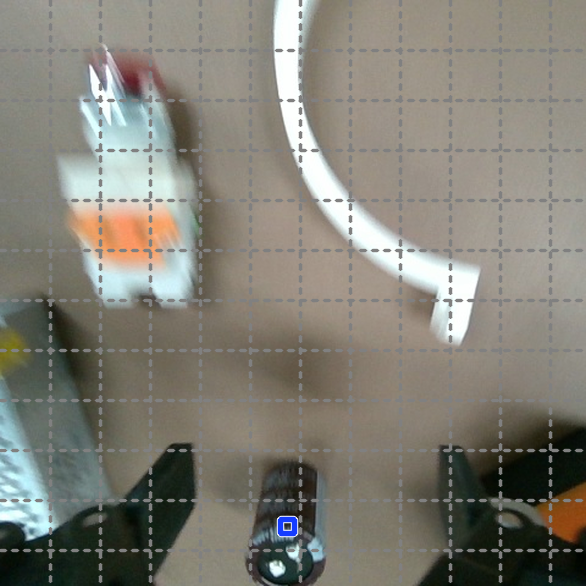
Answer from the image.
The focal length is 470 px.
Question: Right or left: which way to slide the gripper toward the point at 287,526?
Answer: Left.

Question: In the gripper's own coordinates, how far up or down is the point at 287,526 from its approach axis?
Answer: Roughly 22 mm down.

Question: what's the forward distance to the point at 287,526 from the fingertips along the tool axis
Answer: 5 mm ahead.

